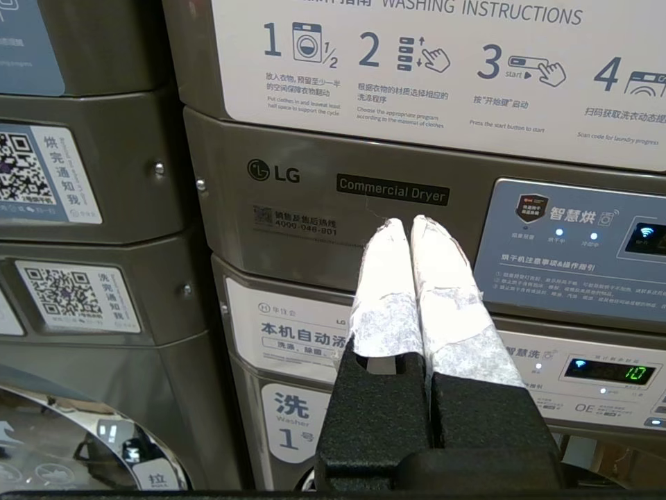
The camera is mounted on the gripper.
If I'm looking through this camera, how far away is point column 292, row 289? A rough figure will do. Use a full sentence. The camera's distance to point column 292, row 289 comes out to 38 cm.
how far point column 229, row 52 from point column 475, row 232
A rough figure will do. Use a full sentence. Point column 229, row 52 and point column 475, row 232 are 20 cm apart.
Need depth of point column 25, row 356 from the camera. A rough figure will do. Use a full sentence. The distance from the camera to point column 25, row 356 is 52 cm.
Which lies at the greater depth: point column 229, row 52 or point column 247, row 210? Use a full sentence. Of point column 229, row 52 and point column 247, row 210, the one sitting further away is point column 247, row 210.
